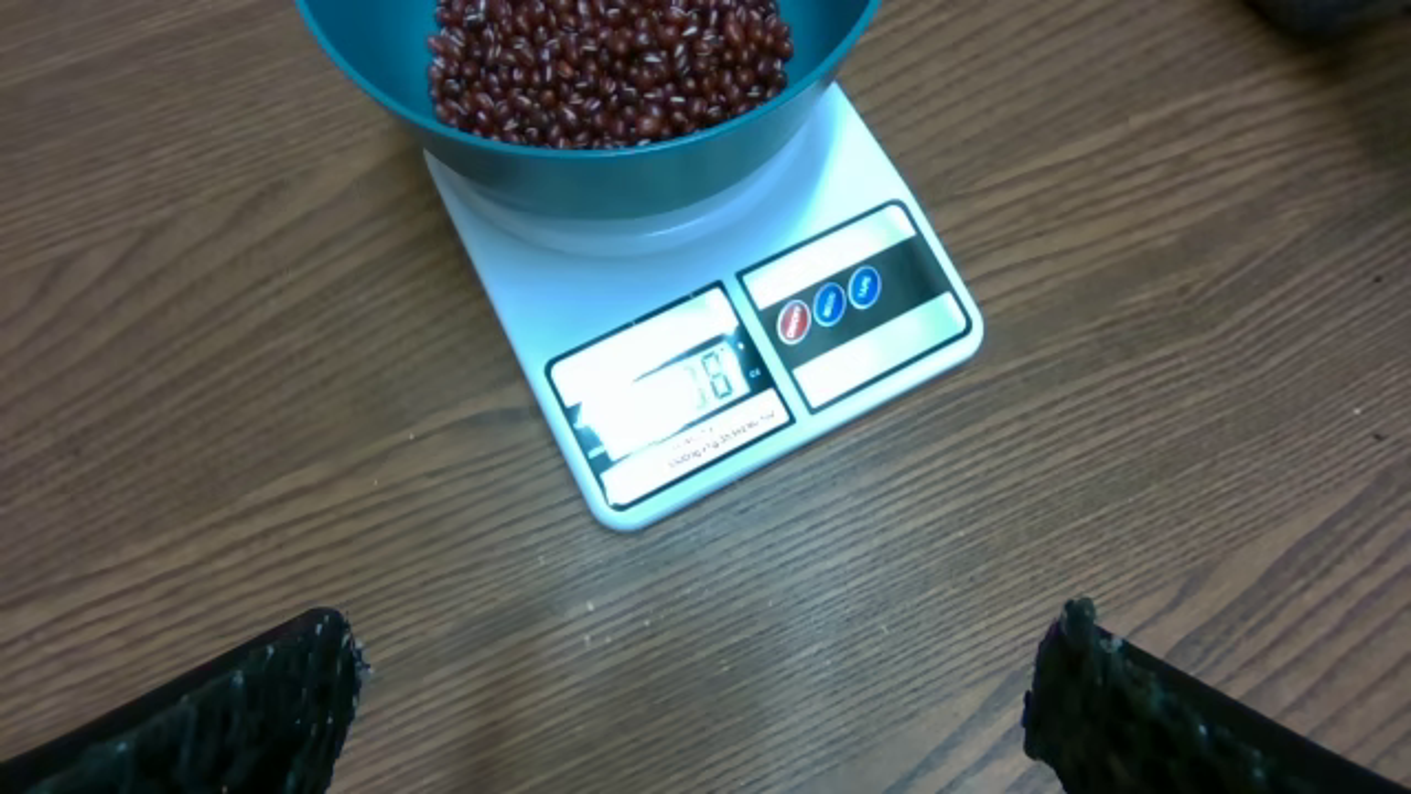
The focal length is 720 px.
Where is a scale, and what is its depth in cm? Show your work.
Pixel: (728, 320)
Endpoints: (515, 352), (891, 163)
Size in the image = √((891 - 515)² + (352 - 163)²) = 421 px
Real size ≈ 15.2 cm
Depth = focal length · real size / size in the image = 720 · 15.2 / 421 = 26.0 cm
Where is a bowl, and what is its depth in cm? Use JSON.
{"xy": [620, 184], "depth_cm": 18.8}
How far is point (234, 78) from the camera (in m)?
0.298
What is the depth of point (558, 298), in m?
0.247
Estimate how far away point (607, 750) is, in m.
0.227
